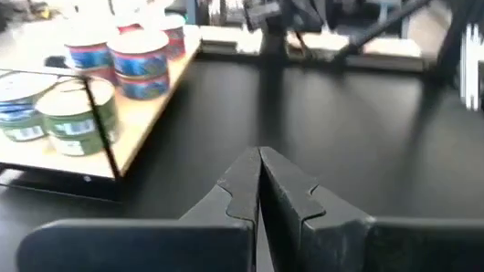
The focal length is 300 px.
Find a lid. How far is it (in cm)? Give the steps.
Location: (137, 42)
Edges: (108, 41), (167, 41)
Apparent span = 167 - 108 = 59 px
Real span: about 8.9 cm
Depth = focal length * real span / apparent span = 300 * 8.9 / 59 = 45.3 cm
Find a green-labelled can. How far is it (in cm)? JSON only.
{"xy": [62, 106], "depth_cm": 33.2}
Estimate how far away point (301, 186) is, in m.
0.074
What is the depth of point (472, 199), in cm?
36.4
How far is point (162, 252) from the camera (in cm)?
3.5
